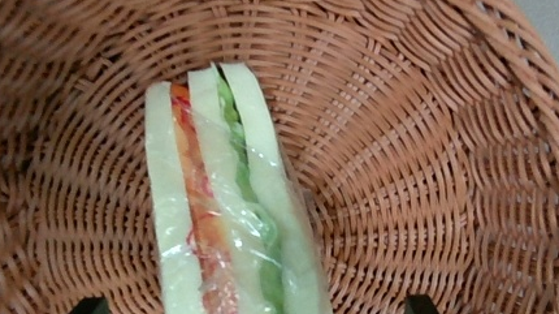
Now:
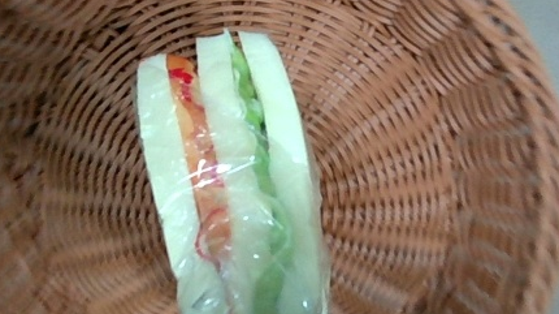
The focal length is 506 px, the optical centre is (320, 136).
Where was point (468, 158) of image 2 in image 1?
[484, 175]
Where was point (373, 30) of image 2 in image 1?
[379, 47]
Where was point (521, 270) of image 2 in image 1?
[545, 292]
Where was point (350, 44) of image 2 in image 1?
[355, 63]
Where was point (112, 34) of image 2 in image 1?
[105, 63]
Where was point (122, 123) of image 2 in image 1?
[120, 154]
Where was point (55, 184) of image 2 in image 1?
[52, 221]
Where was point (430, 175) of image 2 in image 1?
[445, 195]
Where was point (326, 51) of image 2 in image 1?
[331, 71]
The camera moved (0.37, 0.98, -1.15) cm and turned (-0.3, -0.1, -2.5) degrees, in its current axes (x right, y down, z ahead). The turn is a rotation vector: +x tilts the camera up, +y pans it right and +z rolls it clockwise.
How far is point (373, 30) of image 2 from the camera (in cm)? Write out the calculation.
In image 1: (379, 47)
Lens distortion: small
Without the rotation = (379, 47) rotated by (0.3, 0.1, 2.5) degrees = (384, 47)
Disparity in y = 47 - 30 = 17 px
Pixels from centre = 47 - 136 = -89 px
Depth = (focal length * move down - pixels from centre * move ahead) / disparity = (506 * 0.98 - (-89) * (-1.15)) / 17 = (495.88 - 102.35) / 17 = 393.53 / 17 = 23.1 cm
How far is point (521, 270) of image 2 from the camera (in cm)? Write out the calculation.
In image 1: (545, 292)
Lens distortion: small
Without the rotation = (545, 292) rotated by (0.3, 0.1, 2.5) degrees = (539, 299)
Disparity in y = 299 - 270 = 29 px
Pixels from centre = 299 - 136 = 163 px
Depth = (focal length * move down - pixels from centre * move ahead) / disparity = (506 * 0.98 - 163 * (-1.15)) / 29 = (495.88 - (-187.45)) / 29 = 683.33 / 29 = 23.6 cm
